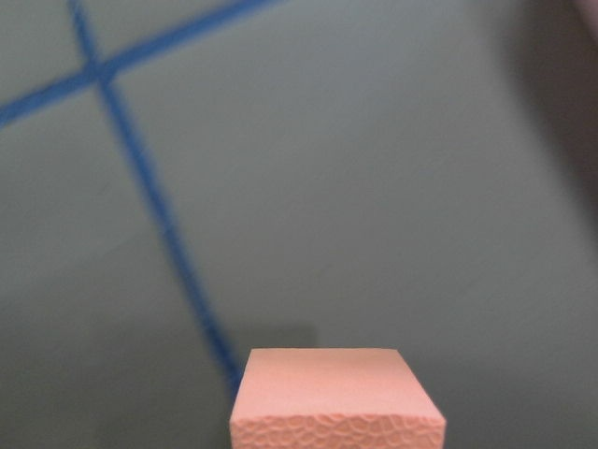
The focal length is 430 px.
Input: how far away is point [461, 205] from the camera in this shot
In centimetres, please. No need to be exact. Spell it out.
Output: twenty-three centimetres
Input: Please report the distance between the lens and point [350, 326]. In centimetres, please. No need to be exact. Spell it out.
Output: twenty-two centimetres
Input: is the camera less than 6 centimetres away from point [288, 425]
True or false?
Output: false
Input: I'd like to know the distance between point [350, 326] and point [205, 71]. In centimetres, please. No need to be exact. Spell it out.
Output: fifteen centimetres
Input: For this image, is point [377, 57] less than 60 centimetres away from the camera? True or false?
Output: true
